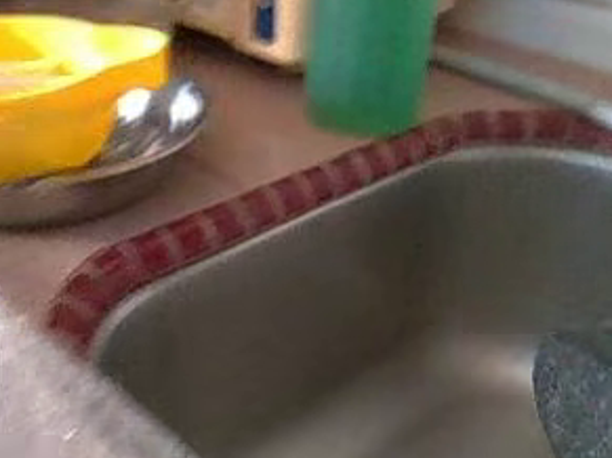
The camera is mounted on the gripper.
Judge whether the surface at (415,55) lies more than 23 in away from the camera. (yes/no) no
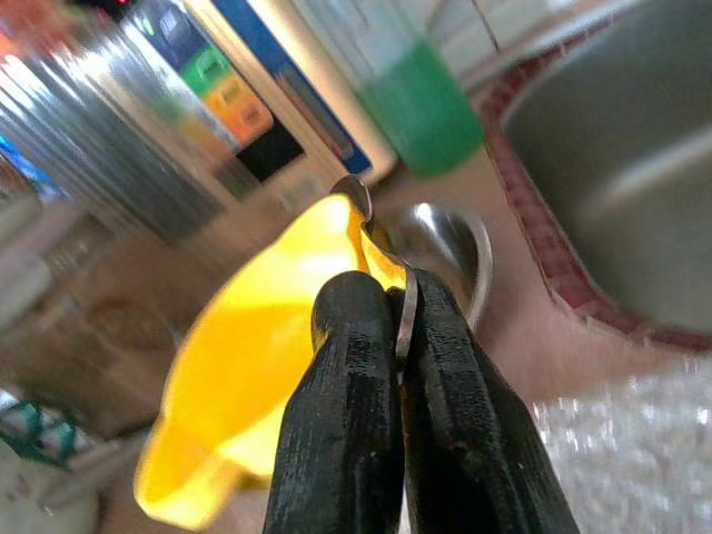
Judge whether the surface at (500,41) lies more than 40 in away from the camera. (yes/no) no
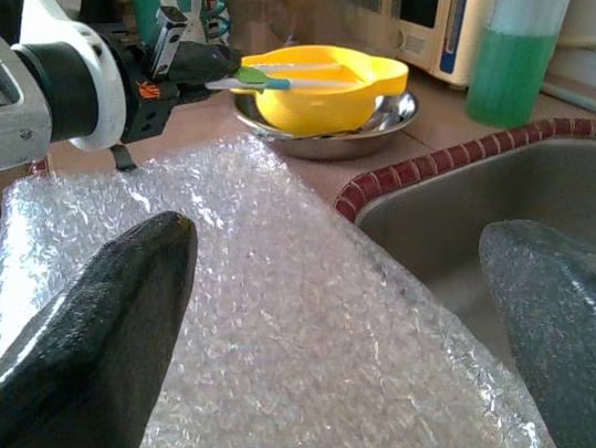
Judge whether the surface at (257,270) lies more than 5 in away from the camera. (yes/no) yes
